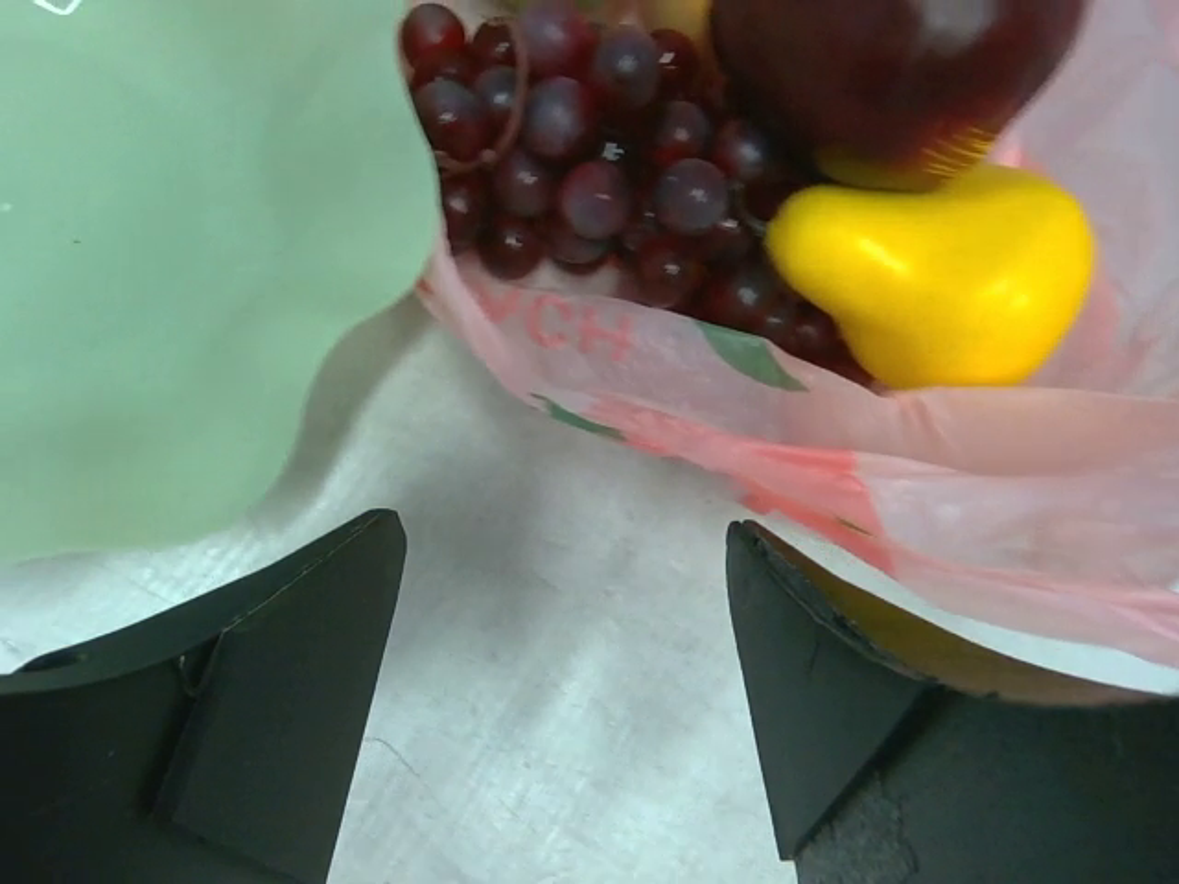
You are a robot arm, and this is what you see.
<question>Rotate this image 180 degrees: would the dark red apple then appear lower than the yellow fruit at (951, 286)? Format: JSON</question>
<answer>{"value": "yes"}</answer>
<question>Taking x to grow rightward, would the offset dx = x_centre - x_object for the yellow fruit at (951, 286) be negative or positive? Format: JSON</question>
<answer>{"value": "negative"}</answer>
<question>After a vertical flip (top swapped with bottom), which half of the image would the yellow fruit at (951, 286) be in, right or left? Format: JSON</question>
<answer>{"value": "right"}</answer>
